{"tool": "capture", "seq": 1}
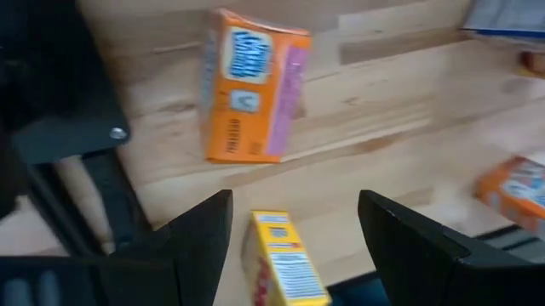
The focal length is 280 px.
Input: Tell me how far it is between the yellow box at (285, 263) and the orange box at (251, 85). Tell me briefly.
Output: My estimate is 18.0 cm.
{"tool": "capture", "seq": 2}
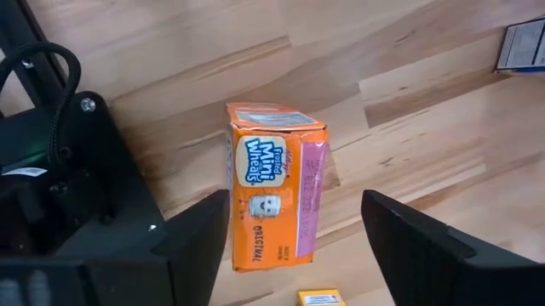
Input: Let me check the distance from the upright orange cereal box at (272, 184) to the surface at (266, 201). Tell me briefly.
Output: It's about 0.8 cm.
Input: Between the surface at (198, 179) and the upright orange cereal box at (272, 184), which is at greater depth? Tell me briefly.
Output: It would be the surface at (198, 179).
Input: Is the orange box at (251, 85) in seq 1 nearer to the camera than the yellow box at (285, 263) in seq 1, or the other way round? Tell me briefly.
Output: Going with the orange box.
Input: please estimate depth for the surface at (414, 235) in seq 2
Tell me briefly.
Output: That's 7.3 cm.
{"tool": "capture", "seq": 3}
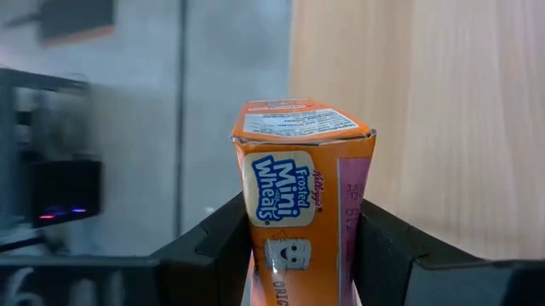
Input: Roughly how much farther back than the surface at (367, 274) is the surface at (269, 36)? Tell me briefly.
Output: The surface at (269, 36) is 135.2 cm farther back.
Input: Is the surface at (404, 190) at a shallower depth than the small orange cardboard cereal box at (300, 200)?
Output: Nope.
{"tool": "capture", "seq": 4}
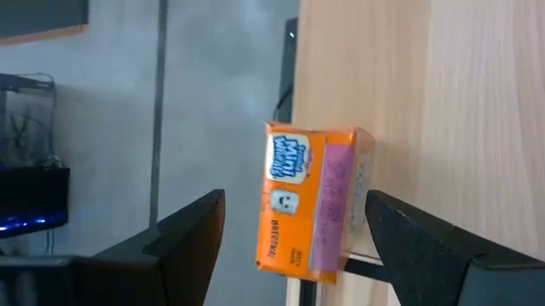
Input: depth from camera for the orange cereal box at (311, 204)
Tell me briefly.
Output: It's about 11.5 cm away.
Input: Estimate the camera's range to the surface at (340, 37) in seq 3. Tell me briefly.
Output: Estimated at 23.5 cm.
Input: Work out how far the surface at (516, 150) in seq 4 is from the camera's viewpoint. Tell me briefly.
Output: 18.1 cm, roughly.
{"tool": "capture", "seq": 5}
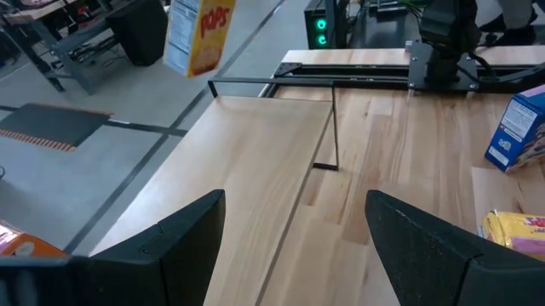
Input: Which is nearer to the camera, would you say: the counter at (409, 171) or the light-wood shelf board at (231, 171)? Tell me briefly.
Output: The light-wood shelf board, by the look of it.
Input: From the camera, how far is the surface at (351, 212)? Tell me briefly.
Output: 43.0 cm.
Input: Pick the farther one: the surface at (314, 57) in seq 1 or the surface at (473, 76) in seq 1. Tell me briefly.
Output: It would be the surface at (473, 76) in seq 1.
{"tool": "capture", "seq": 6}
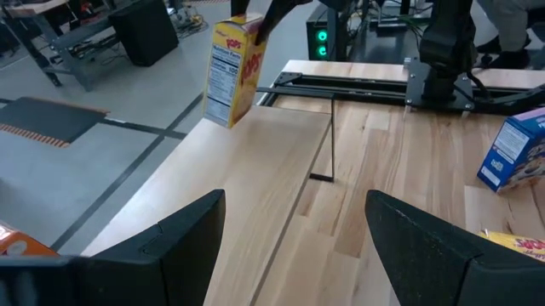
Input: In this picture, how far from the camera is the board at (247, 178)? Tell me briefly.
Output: About 33.1 cm.
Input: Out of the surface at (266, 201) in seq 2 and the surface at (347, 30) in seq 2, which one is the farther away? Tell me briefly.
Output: The surface at (347, 30) in seq 2 is further away.
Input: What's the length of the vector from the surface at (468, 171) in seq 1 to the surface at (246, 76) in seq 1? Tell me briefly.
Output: Close to 38.2 cm.
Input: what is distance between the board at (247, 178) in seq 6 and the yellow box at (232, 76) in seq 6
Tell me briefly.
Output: 12.0 cm
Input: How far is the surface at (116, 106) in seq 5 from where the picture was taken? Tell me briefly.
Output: Estimated at 262.5 cm.
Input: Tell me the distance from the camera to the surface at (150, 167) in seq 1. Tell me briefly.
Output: It's roughly 26.6 cm from the lens.
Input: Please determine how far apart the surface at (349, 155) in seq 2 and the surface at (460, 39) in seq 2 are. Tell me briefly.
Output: 14.3 cm
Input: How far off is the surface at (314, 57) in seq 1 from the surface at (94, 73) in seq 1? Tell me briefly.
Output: Looks like 18.0 cm.
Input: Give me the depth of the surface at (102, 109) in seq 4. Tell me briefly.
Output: About 198.8 cm from the camera.
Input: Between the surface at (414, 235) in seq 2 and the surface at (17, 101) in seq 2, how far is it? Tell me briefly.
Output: That's roughly 26.7 cm.
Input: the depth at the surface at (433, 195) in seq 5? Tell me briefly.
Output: Around 41.9 cm.
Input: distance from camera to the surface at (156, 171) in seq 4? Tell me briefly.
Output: Roughly 175.2 cm.
